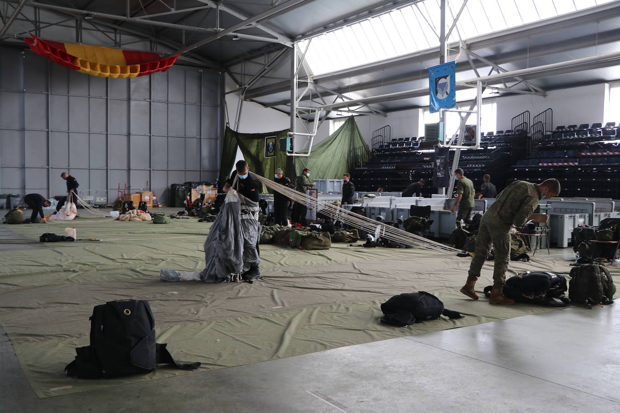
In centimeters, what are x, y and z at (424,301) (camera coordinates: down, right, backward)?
(84, 101, -450)

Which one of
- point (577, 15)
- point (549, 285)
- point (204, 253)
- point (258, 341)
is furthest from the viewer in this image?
point (577, 15)

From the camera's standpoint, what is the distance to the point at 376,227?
9.05m

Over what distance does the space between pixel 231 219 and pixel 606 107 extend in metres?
16.4

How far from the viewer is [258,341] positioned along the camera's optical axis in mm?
3881

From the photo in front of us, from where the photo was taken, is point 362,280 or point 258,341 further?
point 362,280

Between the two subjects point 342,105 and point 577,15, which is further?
point 342,105

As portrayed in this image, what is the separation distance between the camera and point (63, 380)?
9.94 ft

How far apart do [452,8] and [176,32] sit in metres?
11.9

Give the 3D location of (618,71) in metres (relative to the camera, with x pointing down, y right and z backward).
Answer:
(-4.34, 9.88, -16.30)

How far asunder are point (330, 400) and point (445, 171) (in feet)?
38.4

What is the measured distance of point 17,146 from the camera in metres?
20.2

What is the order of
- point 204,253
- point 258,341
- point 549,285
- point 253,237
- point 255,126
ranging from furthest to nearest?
point 255,126, point 204,253, point 253,237, point 549,285, point 258,341

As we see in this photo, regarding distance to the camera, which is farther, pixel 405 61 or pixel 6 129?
pixel 6 129

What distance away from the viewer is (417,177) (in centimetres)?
2083

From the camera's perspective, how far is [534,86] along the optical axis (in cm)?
1895

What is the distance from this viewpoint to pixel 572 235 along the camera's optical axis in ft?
33.5

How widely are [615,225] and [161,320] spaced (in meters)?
6.98

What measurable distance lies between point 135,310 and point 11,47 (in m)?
21.0

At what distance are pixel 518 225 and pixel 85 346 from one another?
158 inches

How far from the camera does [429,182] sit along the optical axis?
66.1 feet

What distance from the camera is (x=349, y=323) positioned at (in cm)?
442

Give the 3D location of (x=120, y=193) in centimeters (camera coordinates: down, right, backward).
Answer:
(-56, -825, -2219)
